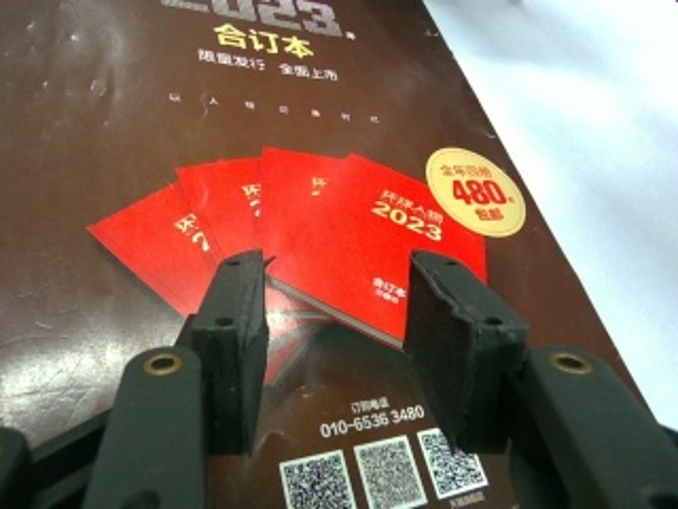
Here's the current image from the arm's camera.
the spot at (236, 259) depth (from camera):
3.7 inches
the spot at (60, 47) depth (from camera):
5.5 inches
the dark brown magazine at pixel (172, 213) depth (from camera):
5.0 inches
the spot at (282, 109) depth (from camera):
6.5 inches
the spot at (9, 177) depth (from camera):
4.4 inches
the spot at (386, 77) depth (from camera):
8.0 inches
